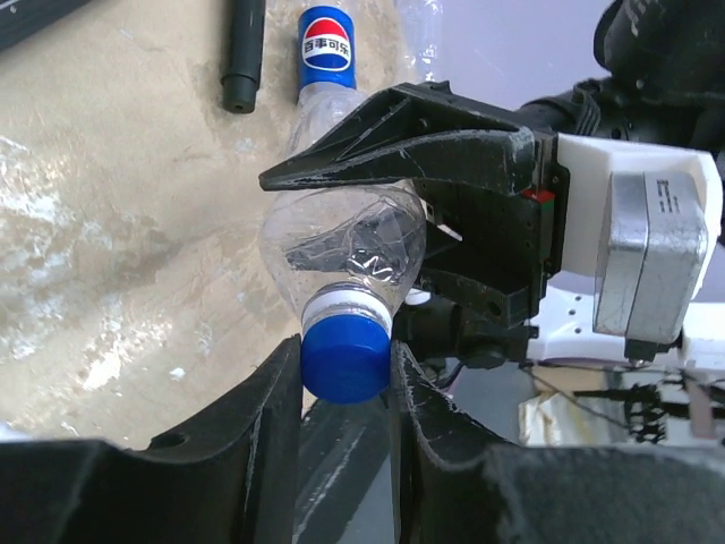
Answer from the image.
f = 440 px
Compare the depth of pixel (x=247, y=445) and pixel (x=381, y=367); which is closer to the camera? pixel (x=247, y=445)
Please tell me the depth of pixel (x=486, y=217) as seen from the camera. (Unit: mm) 196 mm
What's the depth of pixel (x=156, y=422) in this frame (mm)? 290 mm
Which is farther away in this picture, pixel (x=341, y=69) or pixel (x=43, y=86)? pixel (x=341, y=69)
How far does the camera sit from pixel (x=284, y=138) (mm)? 413 mm
